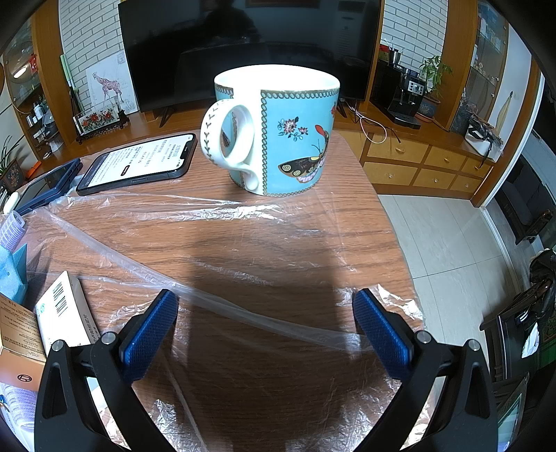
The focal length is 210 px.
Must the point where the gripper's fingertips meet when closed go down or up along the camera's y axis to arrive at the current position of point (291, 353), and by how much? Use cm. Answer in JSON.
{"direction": "down", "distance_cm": 2.4}

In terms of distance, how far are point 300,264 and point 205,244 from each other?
0.061 metres

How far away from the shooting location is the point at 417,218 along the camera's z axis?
1183mm

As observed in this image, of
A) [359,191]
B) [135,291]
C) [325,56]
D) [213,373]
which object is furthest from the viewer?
[325,56]

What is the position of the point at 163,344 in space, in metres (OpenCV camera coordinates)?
(-0.057, 0.061, 0.097)

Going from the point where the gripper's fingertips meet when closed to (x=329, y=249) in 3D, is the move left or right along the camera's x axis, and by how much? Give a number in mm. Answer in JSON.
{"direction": "right", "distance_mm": 38}

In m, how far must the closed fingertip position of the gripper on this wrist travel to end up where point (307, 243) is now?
0.040

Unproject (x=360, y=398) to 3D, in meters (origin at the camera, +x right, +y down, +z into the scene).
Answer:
(0.048, 0.085, 0.079)

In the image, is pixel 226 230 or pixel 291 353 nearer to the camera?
pixel 291 353

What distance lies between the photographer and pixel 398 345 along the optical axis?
6.1 centimetres

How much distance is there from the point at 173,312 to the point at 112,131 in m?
1.429

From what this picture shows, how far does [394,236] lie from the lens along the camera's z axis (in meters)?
0.138

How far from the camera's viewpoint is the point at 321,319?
10.7 centimetres

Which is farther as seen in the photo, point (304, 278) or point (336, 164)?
point (336, 164)

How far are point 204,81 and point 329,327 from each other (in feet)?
3.691

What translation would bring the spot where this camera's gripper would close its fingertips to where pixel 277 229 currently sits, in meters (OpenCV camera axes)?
(0.005, -0.040, 0.012)

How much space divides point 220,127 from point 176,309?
99mm

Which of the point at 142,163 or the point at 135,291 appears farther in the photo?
the point at 142,163

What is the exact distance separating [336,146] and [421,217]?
139.3cm

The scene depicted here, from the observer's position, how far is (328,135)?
0.134m

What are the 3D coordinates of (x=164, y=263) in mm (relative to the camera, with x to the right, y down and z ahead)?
(-66, 19, 126)

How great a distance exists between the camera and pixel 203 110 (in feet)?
3.160

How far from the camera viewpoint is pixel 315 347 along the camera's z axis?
0.098 meters

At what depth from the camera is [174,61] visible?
0.696 meters

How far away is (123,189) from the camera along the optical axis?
16.8cm

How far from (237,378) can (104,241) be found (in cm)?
14.1

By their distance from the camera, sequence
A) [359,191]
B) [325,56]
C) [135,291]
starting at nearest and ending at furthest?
[135,291] → [359,191] → [325,56]
